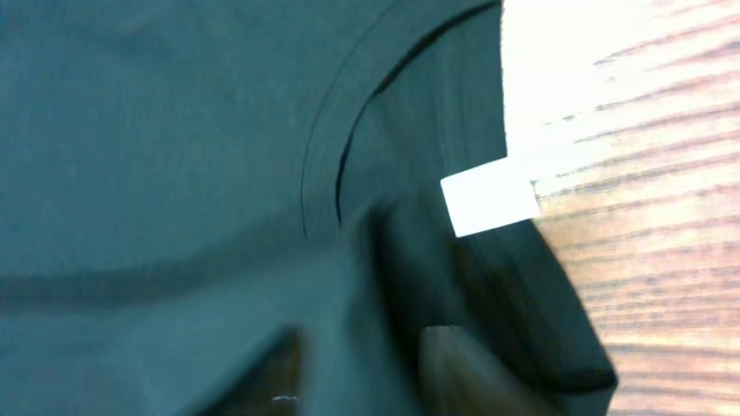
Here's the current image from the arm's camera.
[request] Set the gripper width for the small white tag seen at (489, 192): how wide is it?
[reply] 3.8 centimeters
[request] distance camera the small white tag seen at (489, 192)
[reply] 16.9 centimeters
